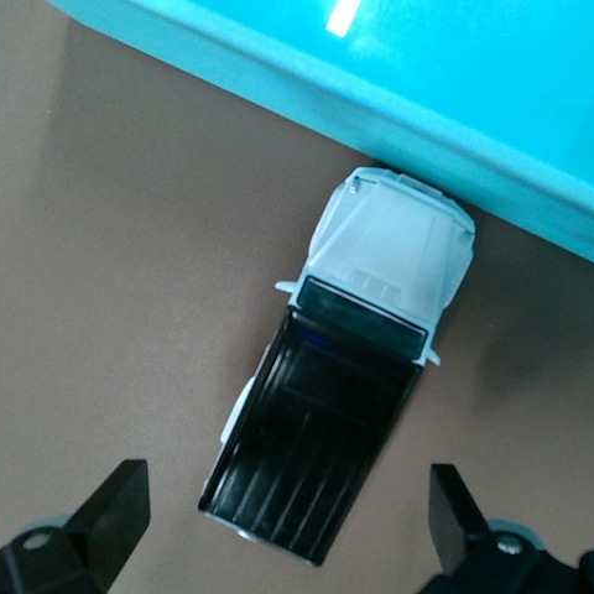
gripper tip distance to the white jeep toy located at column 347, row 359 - 5.3 cm
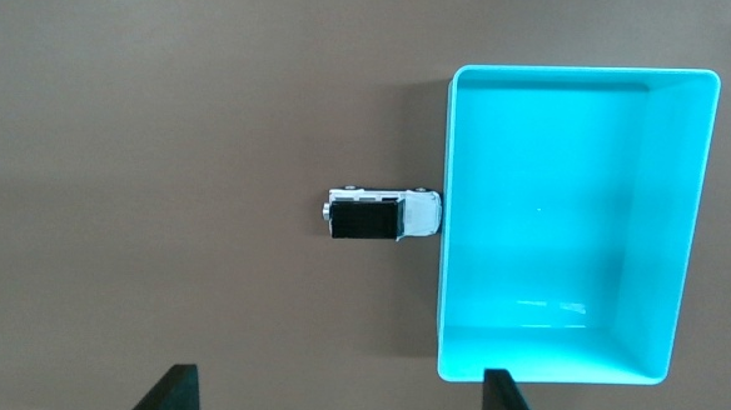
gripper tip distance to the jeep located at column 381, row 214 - 35.6 cm
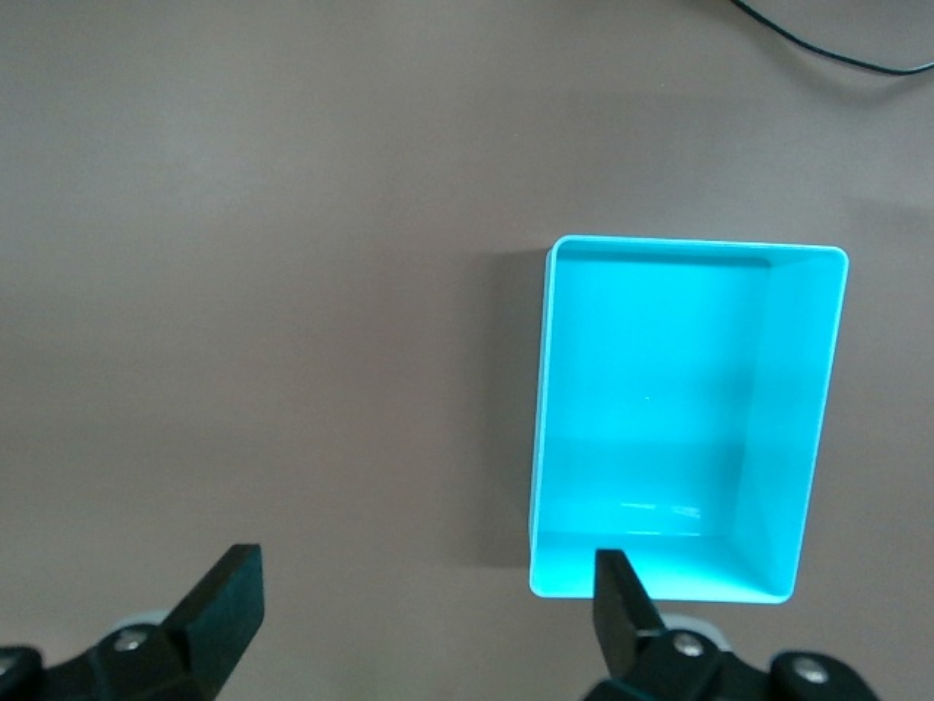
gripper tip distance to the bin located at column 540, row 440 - 32.8 cm
